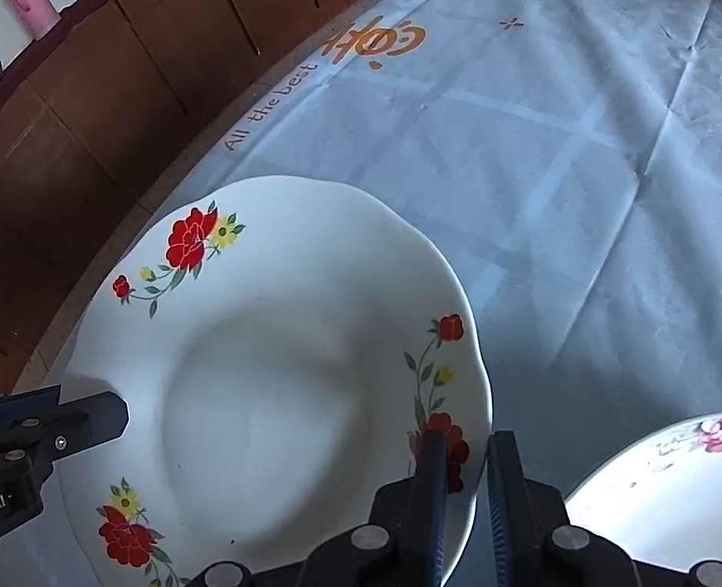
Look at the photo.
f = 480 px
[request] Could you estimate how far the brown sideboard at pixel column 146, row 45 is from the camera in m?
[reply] 1.491 m
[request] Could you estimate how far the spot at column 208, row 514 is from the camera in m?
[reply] 0.167 m
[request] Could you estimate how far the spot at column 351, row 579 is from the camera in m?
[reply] 0.066 m
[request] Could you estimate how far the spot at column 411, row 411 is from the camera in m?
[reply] 0.146 m
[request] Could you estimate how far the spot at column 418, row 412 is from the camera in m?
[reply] 0.143 m
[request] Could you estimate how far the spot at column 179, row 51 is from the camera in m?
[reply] 1.614 m
